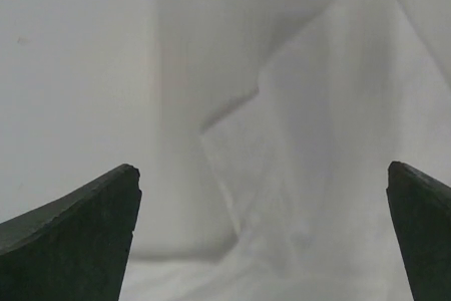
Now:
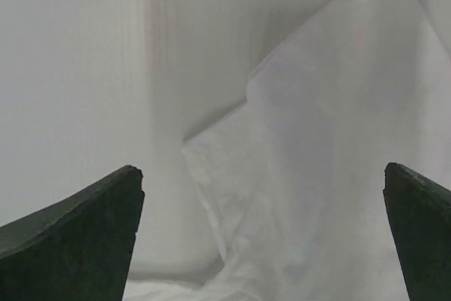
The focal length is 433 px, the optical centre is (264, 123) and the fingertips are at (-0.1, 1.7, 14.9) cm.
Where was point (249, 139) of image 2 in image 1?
[260, 125]
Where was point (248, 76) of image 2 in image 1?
[258, 71]
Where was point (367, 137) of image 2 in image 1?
[363, 122]
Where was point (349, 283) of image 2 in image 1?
[351, 249]
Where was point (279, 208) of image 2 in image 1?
[287, 185]
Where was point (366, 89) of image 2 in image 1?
[360, 81]
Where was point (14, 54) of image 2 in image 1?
[50, 64]
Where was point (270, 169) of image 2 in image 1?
[279, 150]
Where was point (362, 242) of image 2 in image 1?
[361, 211]
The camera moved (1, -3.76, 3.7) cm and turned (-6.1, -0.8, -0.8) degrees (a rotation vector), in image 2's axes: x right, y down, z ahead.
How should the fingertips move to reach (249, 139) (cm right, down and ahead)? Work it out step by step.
In image 1: (260, 125)
Lens distortion: small
With the camera's turn undone = (260, 125) rotated by (6.1, 0.8, 0.8) degrees = (266, 79)
Parallax in y = 79 − 139 = -60 px
Pixels from centre = 79 − 123 = -44 px
Depth = (focal length × move down − pixels from centre × move ahead) / parallax = (433 × (-3.76) − (-44) × 3.7) / (-60) = (-1628.08 − (-162.8)) / (-60) = -1465.28 / (-60) = 24.4 cm
Right of the camera = (x − centre x) × depth / focal length = (249 − 264) × 24.4 / 433 = -0.8 cm
Down from the camera = (y − centre y) × depth / focal length = (139 − 123) × 24.4 / 433 = 0.9 cm
From the fingertips = (right, down, depth) − fingertips = (-0.8, 0.9, 24.4) − (-0.1, 1.7, 14.9) = (-0.7, -0.8, 9.5) cm
Between the fingers? no
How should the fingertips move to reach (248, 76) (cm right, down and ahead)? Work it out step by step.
In image 1: (258, 71)
Lens distortion: small
With the camera's turn undone = (258, 71) rotated by (6.1, 0.8, 0.8) degrees = (265, 23)
Parallax in y = 23 − 76 = -53 px
Pixels from centre = 23 − 123 = -100 px
Depth = (focal length × move down − pixels from centre × move ahead) / parallax = (433 × (-3.76) − (-100) × 3.7) / (-53) = (-1628.08 − (-370)) / (-53) = -1258.08 / (-53) = 23.7 cm
Right of the camera = (x − centre x) × depth / focal length = (248 − 264) × 23.7 / 433 = -0.9 cm
Down from the camera = (y − centre y) × depth / focal length = (76 − 123) × 23.7 / 433 = -2.6 cm
From the fingertips = (right, down, depth) − fingertips = (-0.9, -2.6, 23.7) − (-0.1, 1.7, 14.9) = (-0.8, -4.3, 8.8) cm
Between the fingers? no
